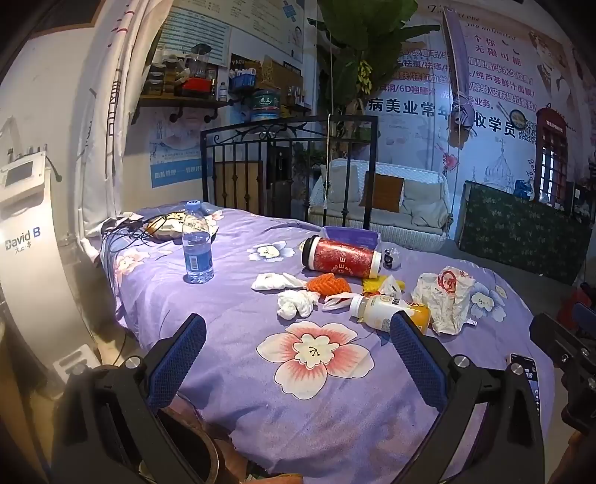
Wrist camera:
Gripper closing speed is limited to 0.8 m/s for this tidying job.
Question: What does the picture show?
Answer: A robot's grippers reach toward a bed with a purple floral cover, scattered with a bottle, crumpled cloths and other small items, in a cluttered room with posters on the walls.

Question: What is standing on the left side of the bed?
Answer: It is a clear plastic bottle with a blue label.

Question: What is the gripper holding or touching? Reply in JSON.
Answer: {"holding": null, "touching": null}

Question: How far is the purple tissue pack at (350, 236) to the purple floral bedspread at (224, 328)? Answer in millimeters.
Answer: 382 mm

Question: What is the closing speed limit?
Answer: The closing speed limit is 0.8 m/s.

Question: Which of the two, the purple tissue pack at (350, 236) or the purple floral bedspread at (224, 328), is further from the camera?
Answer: The purple tissue pack

